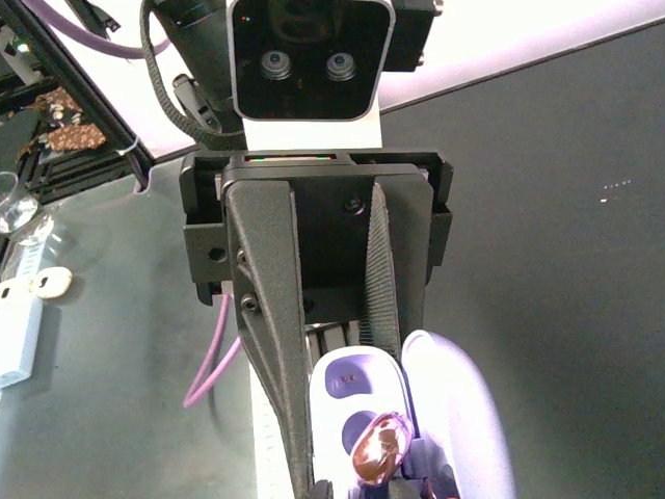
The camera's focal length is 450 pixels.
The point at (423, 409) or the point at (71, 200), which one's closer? point at (423, 409)
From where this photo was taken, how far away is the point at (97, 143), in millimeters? 851
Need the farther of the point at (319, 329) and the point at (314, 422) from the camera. point at (319, 329)
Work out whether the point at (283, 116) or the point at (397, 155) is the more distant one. point at (397, 155)
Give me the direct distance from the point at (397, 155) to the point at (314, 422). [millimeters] 103
